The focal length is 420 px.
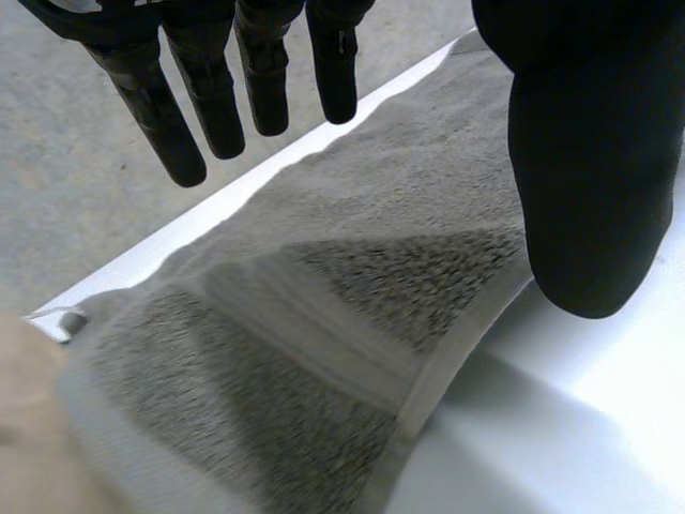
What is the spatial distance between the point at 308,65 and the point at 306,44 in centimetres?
3.2

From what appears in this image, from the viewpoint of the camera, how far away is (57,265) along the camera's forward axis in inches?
22.83

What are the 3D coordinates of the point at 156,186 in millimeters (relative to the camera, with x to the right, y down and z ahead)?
(-276, -109, 619)

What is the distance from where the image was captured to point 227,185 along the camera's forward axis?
0.658 m

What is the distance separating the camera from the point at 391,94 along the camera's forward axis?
672 millimetres

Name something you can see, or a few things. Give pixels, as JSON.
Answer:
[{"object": "towel", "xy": [322, 322]}]

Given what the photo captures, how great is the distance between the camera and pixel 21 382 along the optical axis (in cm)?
21.9

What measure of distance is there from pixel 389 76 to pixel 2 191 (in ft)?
2.019

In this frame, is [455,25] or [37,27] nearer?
[37,27]

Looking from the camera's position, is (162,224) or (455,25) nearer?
(162,224)

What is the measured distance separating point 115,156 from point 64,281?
18.9 cm

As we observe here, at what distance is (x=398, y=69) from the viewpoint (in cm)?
76.4

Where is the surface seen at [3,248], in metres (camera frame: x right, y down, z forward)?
(-0.446, -0.015, 0.546)

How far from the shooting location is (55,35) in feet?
1.705

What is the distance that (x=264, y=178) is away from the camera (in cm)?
61.2

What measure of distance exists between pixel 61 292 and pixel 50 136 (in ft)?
0.700

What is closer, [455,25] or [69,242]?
[69,242]

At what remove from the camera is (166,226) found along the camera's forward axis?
0.627m
